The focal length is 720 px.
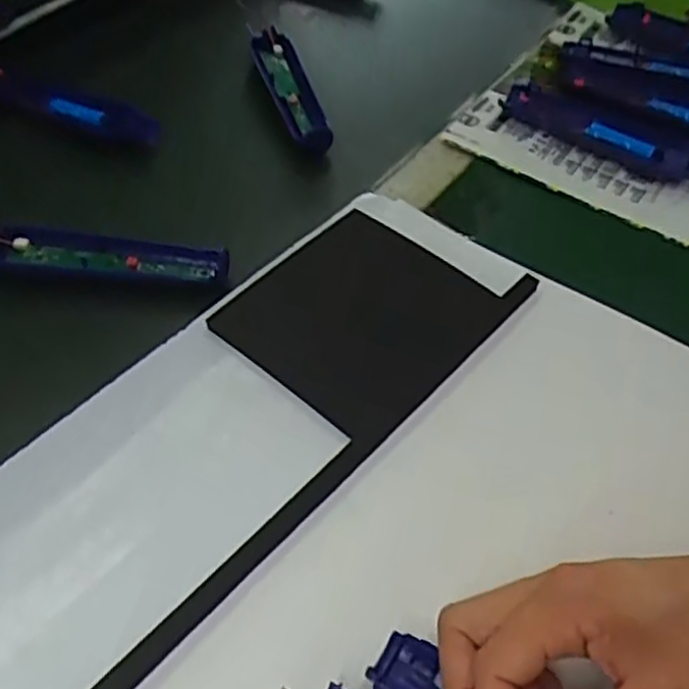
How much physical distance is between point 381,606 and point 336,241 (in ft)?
0.80

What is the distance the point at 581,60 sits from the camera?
628mm

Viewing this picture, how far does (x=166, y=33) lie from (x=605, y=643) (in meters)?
0.52

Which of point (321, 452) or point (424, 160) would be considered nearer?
point (321, 452)

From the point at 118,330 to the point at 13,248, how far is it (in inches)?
3.39

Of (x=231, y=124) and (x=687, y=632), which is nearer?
(x=687, y=632)

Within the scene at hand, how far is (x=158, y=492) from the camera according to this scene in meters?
0.38

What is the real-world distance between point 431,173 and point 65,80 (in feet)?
1.00

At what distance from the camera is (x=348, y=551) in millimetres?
361

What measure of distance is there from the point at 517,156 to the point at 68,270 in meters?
0.34

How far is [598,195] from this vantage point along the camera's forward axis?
0.54 metres

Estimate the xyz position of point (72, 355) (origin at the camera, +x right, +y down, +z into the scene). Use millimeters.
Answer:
(-189, 7, 502)

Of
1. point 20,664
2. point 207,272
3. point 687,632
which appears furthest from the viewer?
point 207,272

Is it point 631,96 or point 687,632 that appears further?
point 631,96

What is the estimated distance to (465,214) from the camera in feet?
1.76

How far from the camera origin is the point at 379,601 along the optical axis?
0.35 metres

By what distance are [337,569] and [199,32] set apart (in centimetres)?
41.7

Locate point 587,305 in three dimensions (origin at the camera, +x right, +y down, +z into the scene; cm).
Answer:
(15.4, -2.5, 45.6)

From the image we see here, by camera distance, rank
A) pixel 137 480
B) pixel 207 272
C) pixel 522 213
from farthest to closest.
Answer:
pixel 522 213
pixel 207 272
pixel 137 480

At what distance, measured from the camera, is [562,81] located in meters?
0.60

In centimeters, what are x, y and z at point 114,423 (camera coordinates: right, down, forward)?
(-12.8, 4.4, 40.0)

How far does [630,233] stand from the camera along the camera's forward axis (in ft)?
1.68

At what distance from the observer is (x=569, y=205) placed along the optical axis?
1.735 feet
